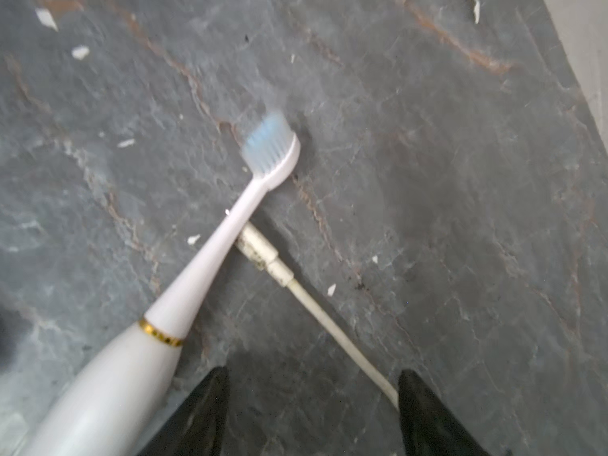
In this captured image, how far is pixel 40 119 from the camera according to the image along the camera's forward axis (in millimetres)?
92

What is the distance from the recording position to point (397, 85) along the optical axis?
0.133 metres

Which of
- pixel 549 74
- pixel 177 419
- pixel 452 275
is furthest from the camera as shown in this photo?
pixel 549 74

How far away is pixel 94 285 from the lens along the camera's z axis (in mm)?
91

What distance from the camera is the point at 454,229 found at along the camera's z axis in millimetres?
133

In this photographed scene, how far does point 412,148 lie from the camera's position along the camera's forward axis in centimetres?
13.1

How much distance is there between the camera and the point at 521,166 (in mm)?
152

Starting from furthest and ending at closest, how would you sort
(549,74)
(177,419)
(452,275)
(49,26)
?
(549,74), (452,275), (49,26), (177,419)

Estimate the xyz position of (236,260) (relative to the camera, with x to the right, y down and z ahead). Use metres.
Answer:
(-0.026, 0.011, 0.104)

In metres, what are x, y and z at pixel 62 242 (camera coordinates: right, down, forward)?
(-0.077, 0.004, 0.090)

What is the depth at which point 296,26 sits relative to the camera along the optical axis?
121 millimetres

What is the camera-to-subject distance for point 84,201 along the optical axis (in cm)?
9.3

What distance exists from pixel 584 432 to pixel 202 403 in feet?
0.682

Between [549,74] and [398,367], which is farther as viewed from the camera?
[549,74]

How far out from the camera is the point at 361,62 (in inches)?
5.05

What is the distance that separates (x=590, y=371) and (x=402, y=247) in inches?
5.64

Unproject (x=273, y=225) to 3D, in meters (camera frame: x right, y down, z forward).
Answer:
(-0.012, -0.001, 0.109)

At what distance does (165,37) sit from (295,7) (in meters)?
0.057

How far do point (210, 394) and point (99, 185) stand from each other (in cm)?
7.3

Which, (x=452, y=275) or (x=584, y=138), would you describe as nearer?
(x=452, y=275)

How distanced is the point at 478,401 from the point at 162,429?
0.137 m

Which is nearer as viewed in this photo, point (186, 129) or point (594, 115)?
point (186, 129)

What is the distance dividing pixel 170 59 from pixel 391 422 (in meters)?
0.163
